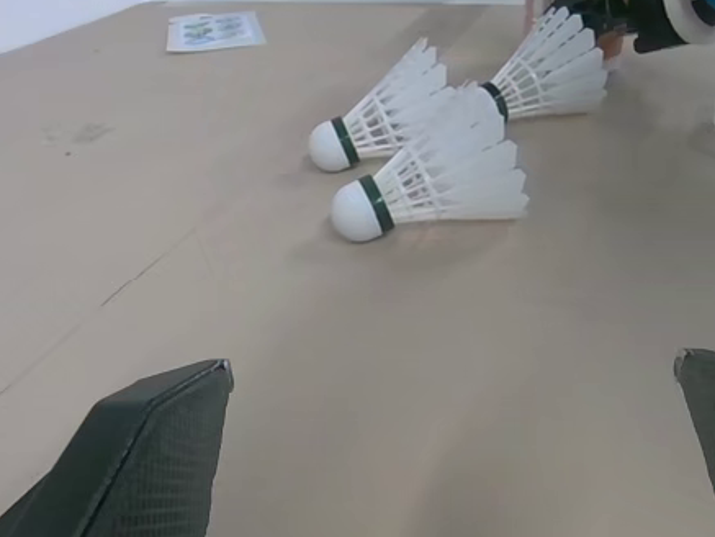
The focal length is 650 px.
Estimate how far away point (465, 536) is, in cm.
17.0
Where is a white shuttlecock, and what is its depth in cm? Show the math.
Location: (411, 92)
Opposite edges: (323, 168), (444, 65)
Span in the image = √((444 − 323)² + (168 − 65)²) = 159 px
True span ≈ 8.1 cm
Depth = focal length × true span / span in the image = 650 × 8.1 / 159 = 33.1 cm
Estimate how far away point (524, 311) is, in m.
0.246
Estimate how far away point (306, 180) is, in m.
0.339
